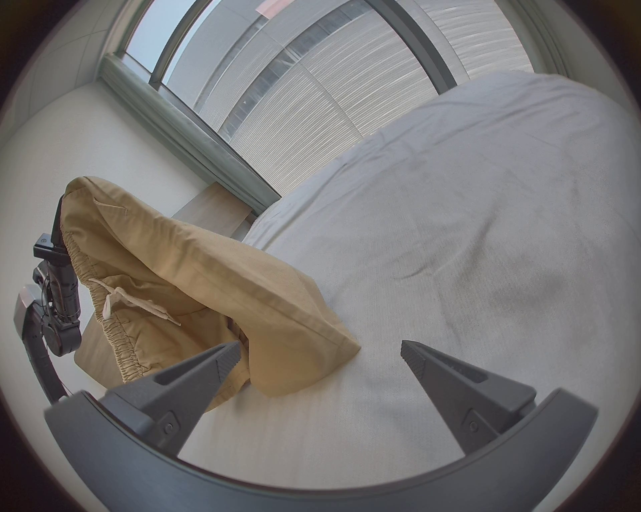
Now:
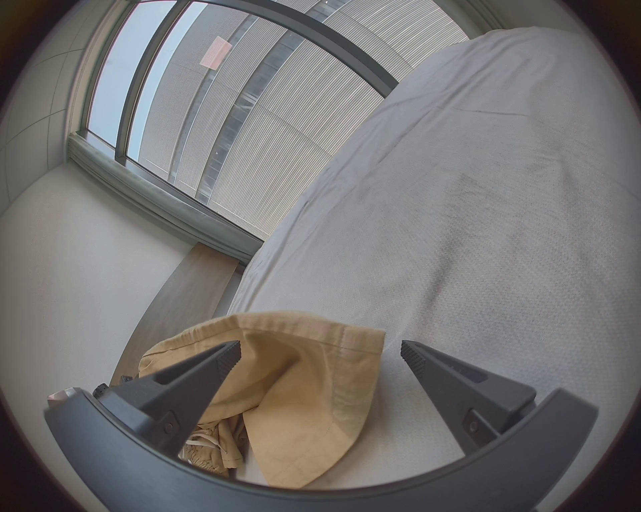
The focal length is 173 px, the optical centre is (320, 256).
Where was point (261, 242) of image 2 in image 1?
[279, 196]
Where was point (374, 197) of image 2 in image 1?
[429, 168]
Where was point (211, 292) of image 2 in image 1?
[219, 232]
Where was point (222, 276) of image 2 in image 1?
[232, 220]
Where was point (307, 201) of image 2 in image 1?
[345, 164]
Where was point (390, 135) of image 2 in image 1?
[446, 126]
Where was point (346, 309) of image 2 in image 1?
[402, 242]
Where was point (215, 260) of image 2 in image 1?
[229, 203]
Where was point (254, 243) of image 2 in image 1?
[272, 195]
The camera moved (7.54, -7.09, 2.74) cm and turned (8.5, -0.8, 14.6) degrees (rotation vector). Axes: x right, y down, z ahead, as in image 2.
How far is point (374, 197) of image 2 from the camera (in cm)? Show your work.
Match in image 1: (429, 168)
Lens distortion: too large to triangulate
Depth ≈ 25.3 cm
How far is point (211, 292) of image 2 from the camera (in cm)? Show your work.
Match in image 1: (219, 232)
Lens distortion: too large to triangulate
Depth ≈ 106.4 cm
